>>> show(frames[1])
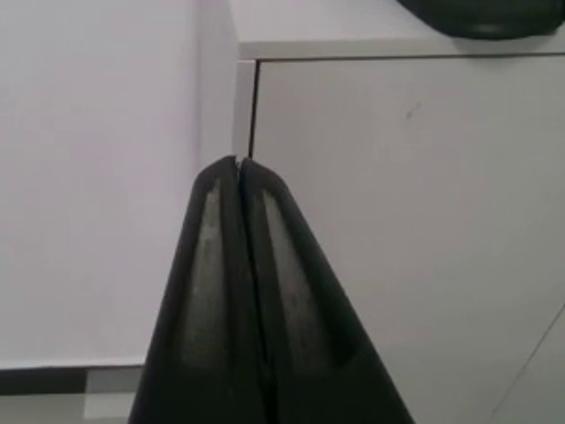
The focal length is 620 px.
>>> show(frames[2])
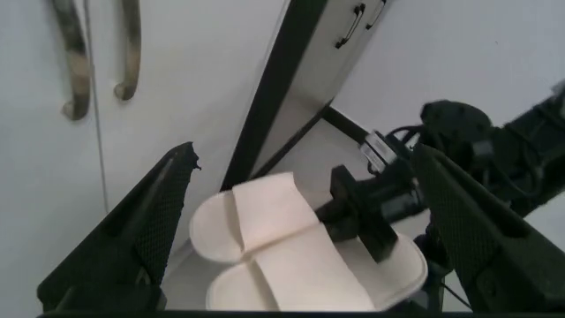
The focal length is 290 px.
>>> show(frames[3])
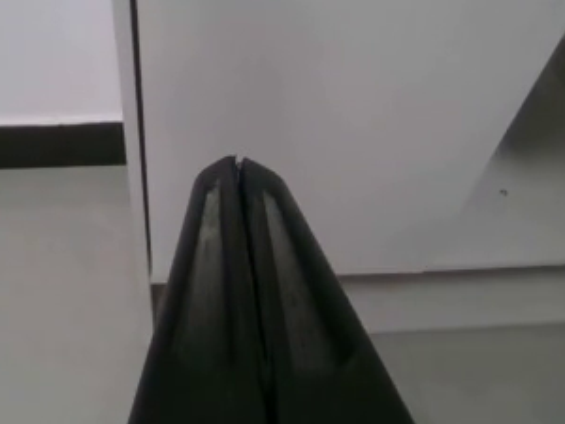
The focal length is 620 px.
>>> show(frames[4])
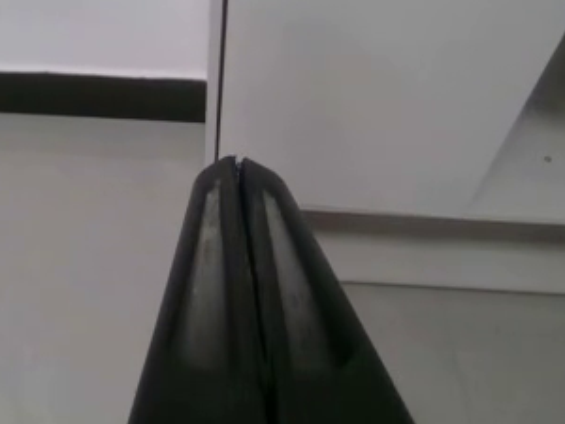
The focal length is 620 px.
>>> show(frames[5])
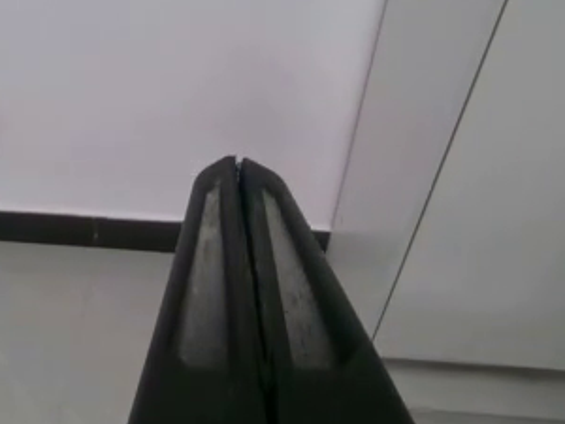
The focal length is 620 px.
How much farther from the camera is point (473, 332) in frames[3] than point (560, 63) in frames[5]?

20.0 centimetres.

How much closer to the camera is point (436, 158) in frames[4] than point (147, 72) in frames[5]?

21.0 centimetres.

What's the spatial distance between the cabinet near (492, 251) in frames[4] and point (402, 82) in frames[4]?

Approx. 33.7 centimetres.

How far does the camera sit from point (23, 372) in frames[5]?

Approx. 80.6 centimetres.

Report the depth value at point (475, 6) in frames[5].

Approx. 48.6 centimetres.

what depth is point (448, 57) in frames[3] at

Approx. 36.7 centimetres.

